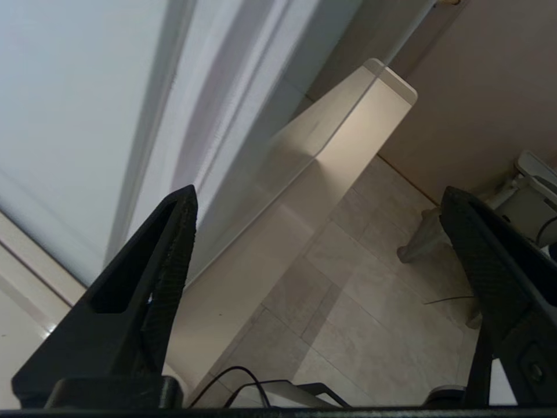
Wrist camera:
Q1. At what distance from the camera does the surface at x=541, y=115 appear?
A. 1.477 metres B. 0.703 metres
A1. A

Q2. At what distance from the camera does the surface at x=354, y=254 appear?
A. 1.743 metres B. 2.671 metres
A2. A

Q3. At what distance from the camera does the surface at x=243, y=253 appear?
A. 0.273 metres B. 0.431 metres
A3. B

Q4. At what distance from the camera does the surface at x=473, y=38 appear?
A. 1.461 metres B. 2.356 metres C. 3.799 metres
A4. A

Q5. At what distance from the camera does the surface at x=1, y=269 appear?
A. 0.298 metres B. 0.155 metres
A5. A

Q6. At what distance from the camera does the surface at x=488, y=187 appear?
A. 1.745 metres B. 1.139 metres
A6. A

